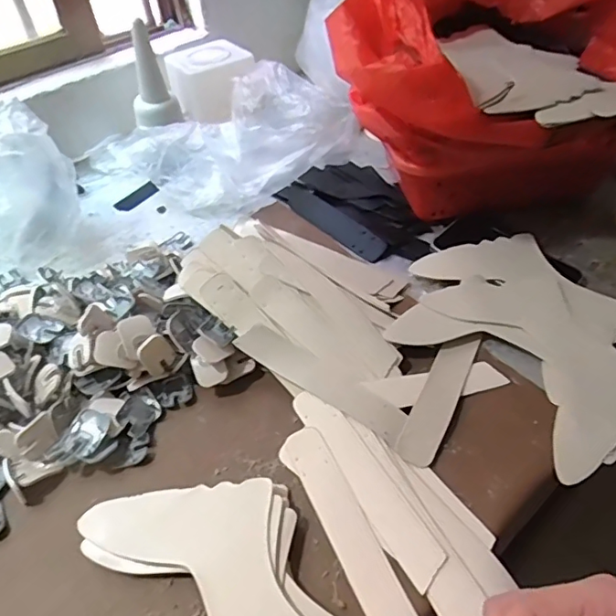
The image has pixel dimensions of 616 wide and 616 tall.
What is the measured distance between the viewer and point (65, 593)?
1.305ft

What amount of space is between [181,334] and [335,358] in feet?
0.483

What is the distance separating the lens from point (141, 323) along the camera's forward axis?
48.8 centimetres

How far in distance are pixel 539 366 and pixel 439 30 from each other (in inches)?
17.38

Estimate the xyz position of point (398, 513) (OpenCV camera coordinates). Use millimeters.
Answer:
(70, 159, 411)

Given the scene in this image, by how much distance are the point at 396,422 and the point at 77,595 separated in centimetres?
28.1

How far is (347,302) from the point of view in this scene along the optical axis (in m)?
0.528

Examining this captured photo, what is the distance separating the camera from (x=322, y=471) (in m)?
0.442

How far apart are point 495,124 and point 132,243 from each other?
0.463 meters

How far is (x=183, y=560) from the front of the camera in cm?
38.6

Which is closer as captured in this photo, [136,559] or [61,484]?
[136,559]

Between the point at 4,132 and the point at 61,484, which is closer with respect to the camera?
the point at 61,484

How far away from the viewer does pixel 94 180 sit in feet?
2.697

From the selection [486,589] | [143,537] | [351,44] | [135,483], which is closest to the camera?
[486,589]

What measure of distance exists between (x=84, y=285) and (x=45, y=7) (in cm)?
57.7

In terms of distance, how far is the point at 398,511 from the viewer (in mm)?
411

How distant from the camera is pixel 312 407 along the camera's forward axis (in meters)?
0.475

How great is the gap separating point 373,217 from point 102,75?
1.606 ft

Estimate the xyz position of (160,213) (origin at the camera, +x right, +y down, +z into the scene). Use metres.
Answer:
(-0.205, -0.131, 0.746)

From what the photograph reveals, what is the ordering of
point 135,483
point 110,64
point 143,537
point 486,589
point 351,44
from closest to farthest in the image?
point 486,589 < point 143,537 < point 135,483 < point 351,44 < point 110,64

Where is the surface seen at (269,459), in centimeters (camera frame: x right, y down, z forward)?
(-3.4, 13.1, 46.0)

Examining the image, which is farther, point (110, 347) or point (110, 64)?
point (110, 64)

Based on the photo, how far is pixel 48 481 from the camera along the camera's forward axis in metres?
0.461
